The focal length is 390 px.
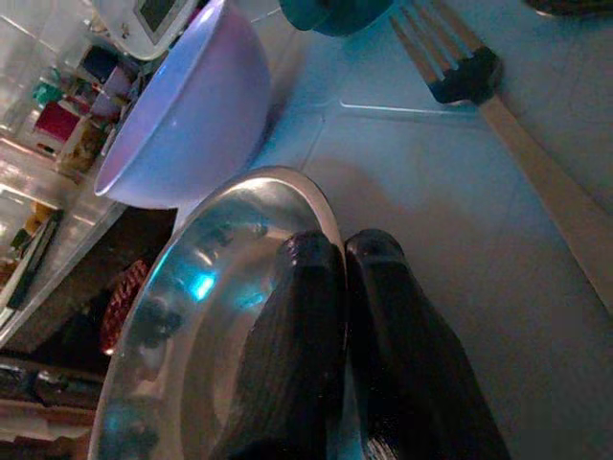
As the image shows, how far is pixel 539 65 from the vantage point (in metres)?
0.109

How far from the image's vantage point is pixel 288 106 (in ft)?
0.719

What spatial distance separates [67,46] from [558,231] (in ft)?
3.907

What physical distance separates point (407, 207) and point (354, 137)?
47 millimetres

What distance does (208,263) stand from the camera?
18.8cm

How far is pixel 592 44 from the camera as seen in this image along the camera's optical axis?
0.330 ft

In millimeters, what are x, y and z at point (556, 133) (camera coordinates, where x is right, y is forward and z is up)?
(64, 98, 24)

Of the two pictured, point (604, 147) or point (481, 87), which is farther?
point (481, 87)

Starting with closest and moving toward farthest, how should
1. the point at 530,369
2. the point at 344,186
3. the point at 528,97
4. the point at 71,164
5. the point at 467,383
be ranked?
the point at 467,383, the point at 530,369, the point at 528,97, the point at 344,186, the point at 71,164

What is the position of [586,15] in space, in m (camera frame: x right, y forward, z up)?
(0.076, 0.105, 0.057)

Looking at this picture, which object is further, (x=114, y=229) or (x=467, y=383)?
(x=114, y=229)

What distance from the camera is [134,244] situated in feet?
1.958

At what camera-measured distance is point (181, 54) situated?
279mm

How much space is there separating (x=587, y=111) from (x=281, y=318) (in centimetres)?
9.1

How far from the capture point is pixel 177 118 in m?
0.172

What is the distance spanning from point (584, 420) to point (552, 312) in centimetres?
2.1

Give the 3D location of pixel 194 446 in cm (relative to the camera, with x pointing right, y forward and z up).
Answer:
(-4.7, 15.9, -9.1)

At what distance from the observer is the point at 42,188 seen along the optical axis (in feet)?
3.217

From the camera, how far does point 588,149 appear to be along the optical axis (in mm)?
91

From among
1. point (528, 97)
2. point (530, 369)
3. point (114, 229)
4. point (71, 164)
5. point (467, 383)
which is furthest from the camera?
point (71, 164)

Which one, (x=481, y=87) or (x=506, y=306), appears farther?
(x=481, y=87)

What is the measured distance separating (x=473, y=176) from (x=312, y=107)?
10.7cm
